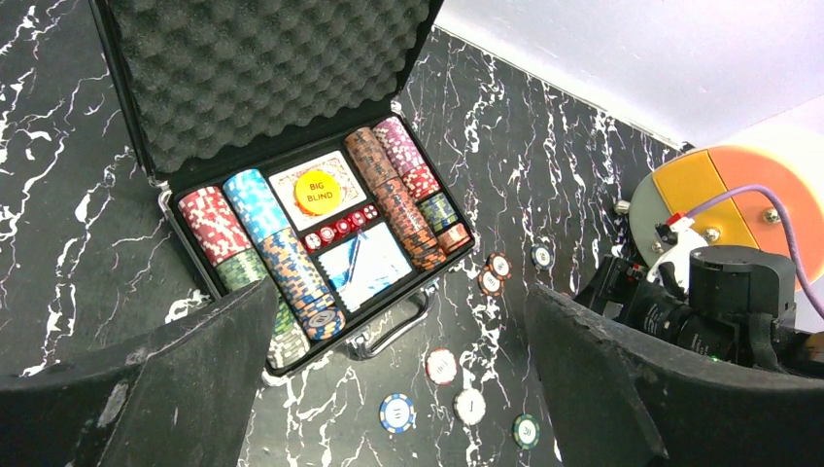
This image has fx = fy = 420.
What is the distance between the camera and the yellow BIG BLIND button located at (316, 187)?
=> That's 44.8 cm.
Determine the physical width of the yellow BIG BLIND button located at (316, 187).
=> Maybe 4.9 cm.
